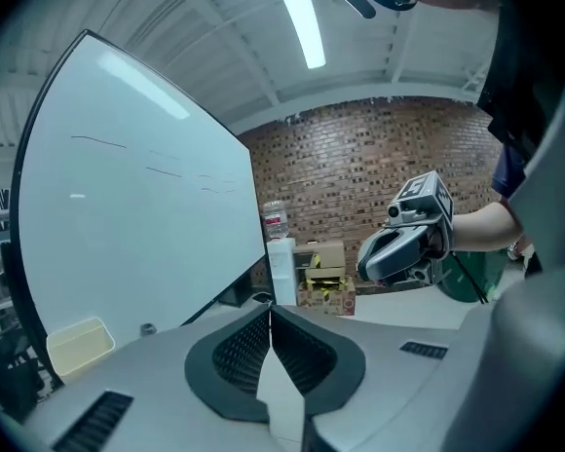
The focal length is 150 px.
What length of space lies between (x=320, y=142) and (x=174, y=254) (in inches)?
71.83

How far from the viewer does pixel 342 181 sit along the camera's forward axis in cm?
159.3

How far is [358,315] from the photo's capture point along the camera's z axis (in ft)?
4.206

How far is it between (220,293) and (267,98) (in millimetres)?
2393

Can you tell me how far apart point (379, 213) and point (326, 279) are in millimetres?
931

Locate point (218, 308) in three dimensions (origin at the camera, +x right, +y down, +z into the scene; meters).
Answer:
(-0.802, 1.069, 1.635)

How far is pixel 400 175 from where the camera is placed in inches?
54.70

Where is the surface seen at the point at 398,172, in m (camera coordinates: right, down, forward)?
(1.316, -0.587, 1.392)

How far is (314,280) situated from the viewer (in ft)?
4.552

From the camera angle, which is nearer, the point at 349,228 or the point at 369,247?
the point at 369,247

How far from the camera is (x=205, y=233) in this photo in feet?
1.682

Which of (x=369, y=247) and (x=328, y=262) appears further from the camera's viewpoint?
(x=328, y=262)

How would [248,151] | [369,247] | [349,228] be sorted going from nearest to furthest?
[369,247] < [248,151] < [349,228]

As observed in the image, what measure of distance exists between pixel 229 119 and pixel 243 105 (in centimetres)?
31.5

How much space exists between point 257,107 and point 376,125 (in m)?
1.604

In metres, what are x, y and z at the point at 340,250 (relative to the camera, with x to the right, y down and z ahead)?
(0.555, 0.235, 1.362)

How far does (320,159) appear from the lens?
1.633 m

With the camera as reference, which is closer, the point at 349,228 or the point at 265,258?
the point at 265,258

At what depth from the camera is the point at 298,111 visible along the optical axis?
5.355 ft

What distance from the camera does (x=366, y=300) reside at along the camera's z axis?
149.3 cm

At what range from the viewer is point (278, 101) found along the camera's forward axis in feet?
5.360

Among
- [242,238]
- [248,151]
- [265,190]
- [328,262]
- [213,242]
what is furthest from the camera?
[265,190]

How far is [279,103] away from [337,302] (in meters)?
2.520
